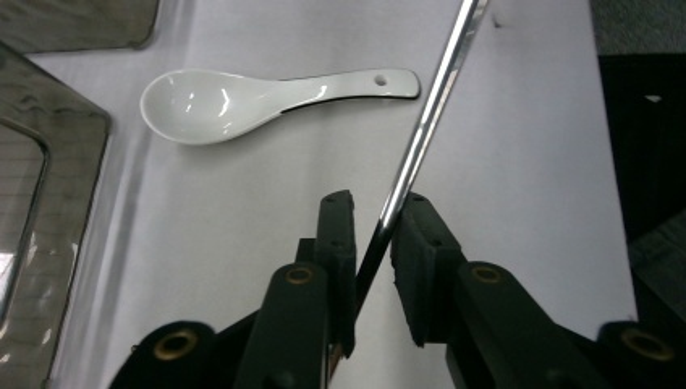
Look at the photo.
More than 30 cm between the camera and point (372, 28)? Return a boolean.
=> false
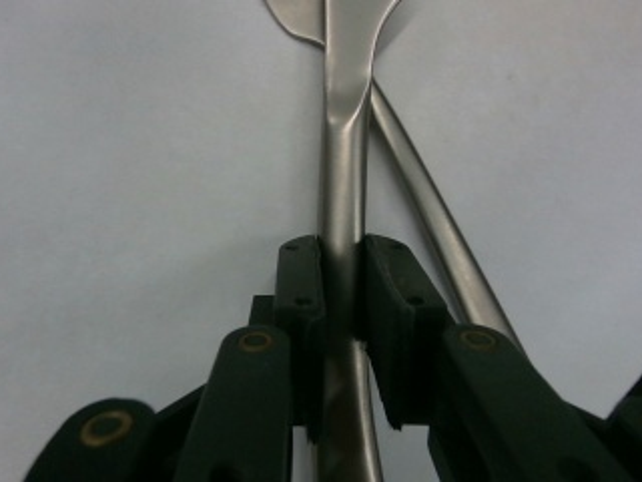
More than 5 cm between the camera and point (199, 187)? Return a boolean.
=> true
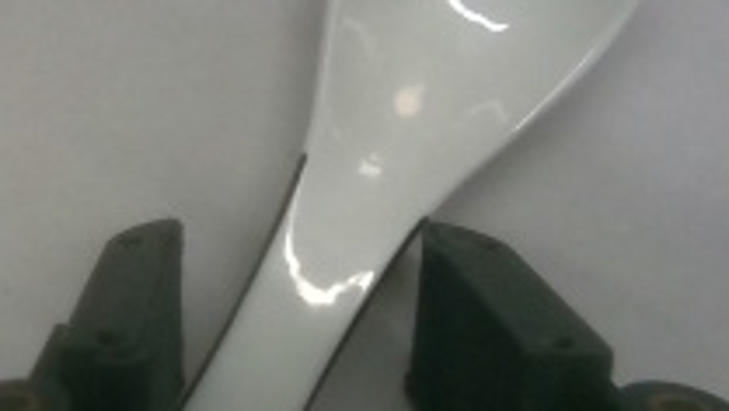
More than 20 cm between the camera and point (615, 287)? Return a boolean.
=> false
